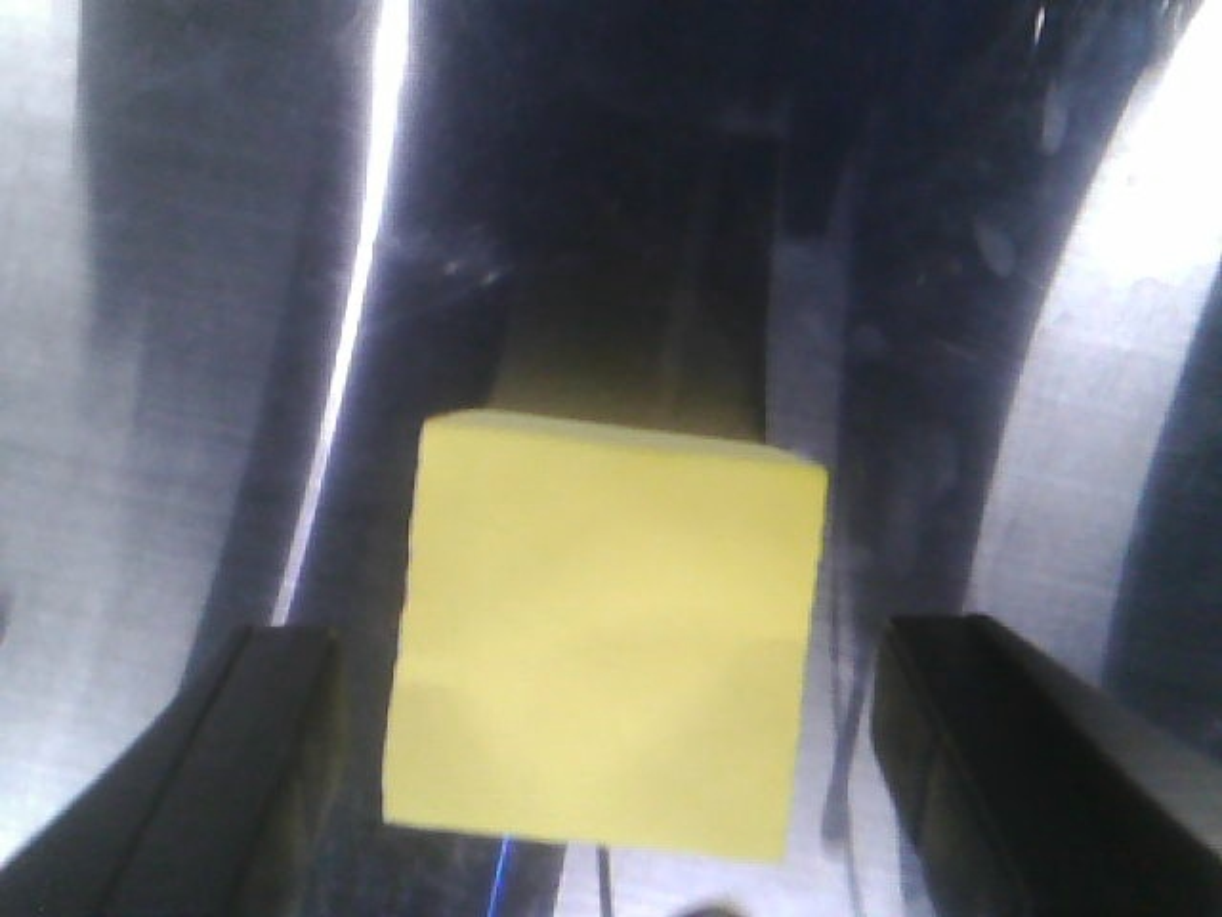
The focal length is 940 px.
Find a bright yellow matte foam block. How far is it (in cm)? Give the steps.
Location: (613, 581)
Endpoints: (405, 612), (803, 659)
Span in the image = sqrt((803 - 405)**2 + (659 - 612)**2) = 401 px
True span ~ 5.8 cm
Distance = focal length * true span / span in the image = 940 * 5.8 / 401 = 13.6 cm
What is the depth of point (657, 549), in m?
0.136
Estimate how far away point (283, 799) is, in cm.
7.9
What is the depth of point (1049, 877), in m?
0.071
